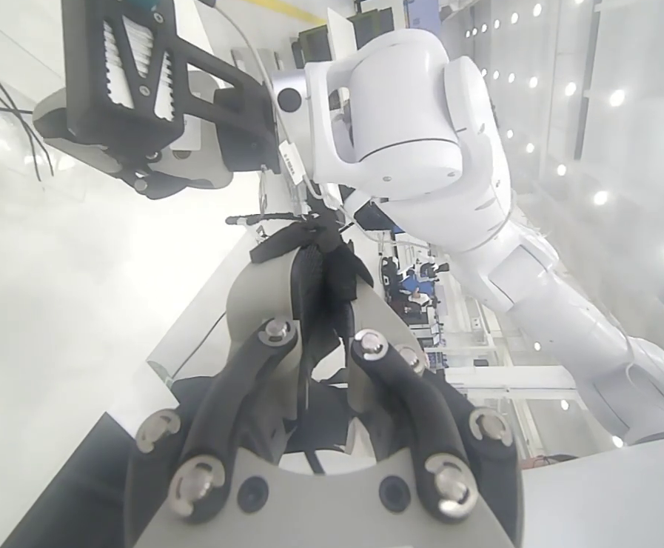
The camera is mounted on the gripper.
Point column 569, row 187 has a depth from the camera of 5.043 metres.
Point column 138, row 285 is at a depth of 0.360 metres.
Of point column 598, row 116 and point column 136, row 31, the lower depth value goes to point column 136, row 31.
